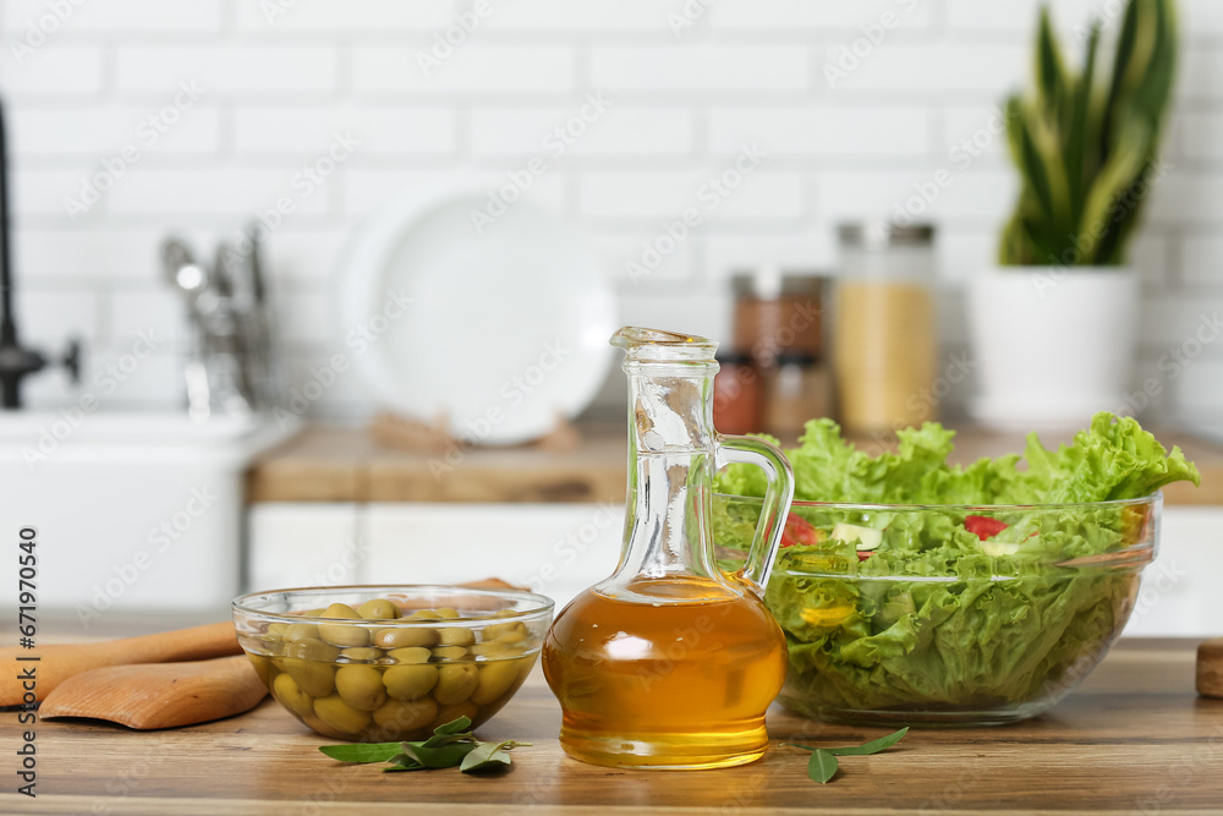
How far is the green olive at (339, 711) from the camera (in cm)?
156.2
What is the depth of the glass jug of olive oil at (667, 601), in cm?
147.9
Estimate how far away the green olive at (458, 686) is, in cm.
154.6
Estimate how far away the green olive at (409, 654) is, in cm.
151.0
